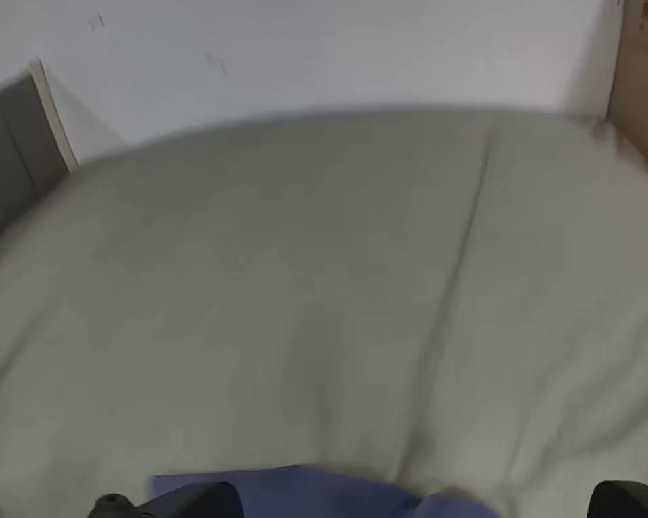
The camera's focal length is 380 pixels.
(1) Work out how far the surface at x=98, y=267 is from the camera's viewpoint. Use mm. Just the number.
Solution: 465
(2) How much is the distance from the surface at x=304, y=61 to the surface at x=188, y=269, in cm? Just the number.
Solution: 61.4
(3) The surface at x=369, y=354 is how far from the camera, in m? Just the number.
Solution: 0.279
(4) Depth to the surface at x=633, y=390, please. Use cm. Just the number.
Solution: 20.2
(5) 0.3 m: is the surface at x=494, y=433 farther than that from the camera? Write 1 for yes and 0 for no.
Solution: 0
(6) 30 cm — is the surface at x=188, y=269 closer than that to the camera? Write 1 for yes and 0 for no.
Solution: 0
